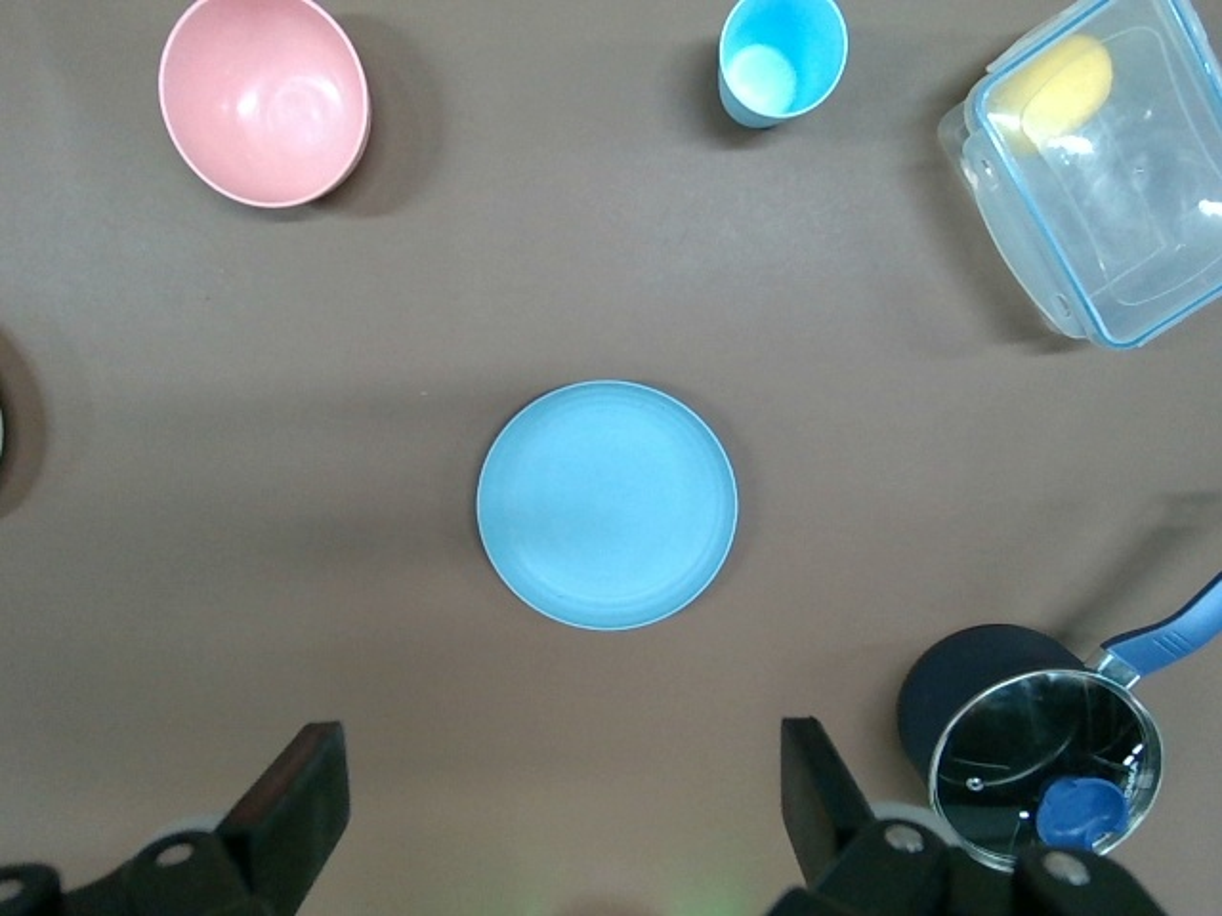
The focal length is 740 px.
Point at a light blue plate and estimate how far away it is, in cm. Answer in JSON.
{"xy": [608, 497], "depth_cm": 58.4}
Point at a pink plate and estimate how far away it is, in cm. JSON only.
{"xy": [264, 94], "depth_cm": 50.9}
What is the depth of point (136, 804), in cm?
65.0
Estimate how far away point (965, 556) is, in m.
0.593
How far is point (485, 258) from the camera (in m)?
0.547
